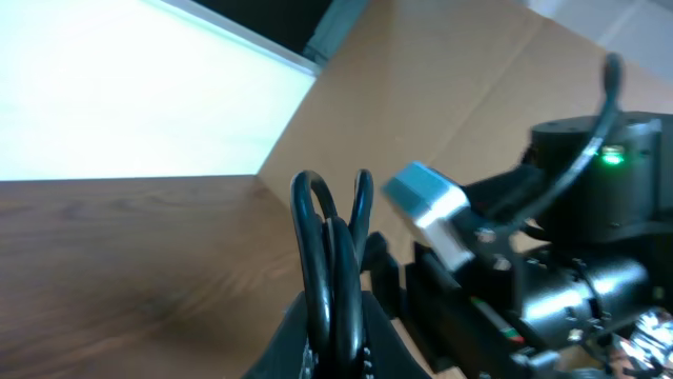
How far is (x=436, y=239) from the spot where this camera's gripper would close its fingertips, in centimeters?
6.6

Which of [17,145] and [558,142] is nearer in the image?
[558,142]

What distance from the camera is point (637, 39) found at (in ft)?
8.46

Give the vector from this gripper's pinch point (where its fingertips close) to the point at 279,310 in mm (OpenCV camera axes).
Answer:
(-117, 205, 582)

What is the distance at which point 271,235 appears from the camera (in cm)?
87.1

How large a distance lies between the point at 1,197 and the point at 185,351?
369mm

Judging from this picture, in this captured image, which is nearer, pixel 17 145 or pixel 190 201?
pixel 17 145

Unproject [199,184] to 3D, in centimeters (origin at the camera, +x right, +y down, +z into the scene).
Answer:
(-35.3, -1.3, 86.3)

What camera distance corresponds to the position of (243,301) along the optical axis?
639mm

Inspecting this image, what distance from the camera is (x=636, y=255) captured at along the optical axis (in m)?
0.19

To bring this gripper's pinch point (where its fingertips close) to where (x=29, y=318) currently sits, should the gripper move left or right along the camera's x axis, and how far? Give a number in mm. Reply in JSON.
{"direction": "left", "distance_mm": 378}

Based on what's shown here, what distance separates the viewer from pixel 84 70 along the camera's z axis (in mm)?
526

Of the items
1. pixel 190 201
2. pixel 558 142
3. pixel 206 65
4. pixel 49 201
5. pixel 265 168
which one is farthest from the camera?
pixel 265 168

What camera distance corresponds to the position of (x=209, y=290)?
0.61 metres

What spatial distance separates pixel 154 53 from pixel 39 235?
0.34m

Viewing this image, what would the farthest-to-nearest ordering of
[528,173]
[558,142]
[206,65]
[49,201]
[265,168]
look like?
[265,168]
[206,65]
[49,201]
[558,142]
[528,173]

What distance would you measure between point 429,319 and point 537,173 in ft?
0.34

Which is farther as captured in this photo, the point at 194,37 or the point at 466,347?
the point at 194,37

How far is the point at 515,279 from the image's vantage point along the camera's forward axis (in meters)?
0.15

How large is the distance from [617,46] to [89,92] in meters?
3.45

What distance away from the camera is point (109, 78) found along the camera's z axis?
56.2 cm

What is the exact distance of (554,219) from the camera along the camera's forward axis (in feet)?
0.62

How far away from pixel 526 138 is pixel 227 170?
75.7cm

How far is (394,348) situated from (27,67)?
63.5 centimetres

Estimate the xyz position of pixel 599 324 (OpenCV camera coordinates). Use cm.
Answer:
(13.8, 7.1, 17.9)

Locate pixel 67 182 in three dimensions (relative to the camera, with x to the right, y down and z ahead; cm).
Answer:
(-49.4, -1.3, 61.6)

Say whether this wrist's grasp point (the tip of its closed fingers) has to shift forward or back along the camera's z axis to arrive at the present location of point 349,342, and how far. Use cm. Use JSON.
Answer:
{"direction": "back", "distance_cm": 2.4}
